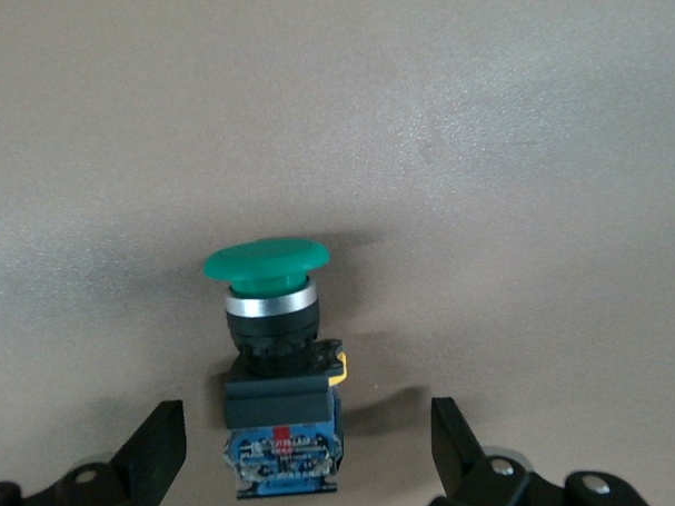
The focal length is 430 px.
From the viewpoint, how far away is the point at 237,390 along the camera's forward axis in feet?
0.430

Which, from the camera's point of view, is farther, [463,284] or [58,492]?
[463,284]

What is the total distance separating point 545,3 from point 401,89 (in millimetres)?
56

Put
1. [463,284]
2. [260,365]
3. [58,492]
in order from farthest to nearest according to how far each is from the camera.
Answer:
[463,284] → [260,365] → [58,492]

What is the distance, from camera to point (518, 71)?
14.6 centimetres

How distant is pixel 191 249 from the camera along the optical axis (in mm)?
153

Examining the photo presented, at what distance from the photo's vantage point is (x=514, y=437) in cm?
16.2

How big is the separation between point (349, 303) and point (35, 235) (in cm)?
11.5

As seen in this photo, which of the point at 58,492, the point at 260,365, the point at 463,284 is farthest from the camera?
the point at 463,284

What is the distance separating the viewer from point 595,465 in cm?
16.4

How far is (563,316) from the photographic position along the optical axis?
0.514 feet

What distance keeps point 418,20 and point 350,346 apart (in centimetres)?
11.6

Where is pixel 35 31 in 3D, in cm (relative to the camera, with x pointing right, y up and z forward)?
(-10.2, 7.5, 14.3)

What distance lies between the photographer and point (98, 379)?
158mm

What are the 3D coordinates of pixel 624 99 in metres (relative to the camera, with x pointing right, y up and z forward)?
(0.099, 0.053, 0.148)

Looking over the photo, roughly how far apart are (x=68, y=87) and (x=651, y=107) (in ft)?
0.660

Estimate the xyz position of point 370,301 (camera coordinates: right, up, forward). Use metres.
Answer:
(0.012, -0.018, 0.156)

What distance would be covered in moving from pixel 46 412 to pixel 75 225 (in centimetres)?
7.2

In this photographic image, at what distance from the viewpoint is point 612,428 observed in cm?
16.2

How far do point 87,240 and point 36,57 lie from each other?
0.210 ft

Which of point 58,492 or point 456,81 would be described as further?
point 456,81

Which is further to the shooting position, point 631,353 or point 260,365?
point 631,353

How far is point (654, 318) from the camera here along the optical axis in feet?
0.515
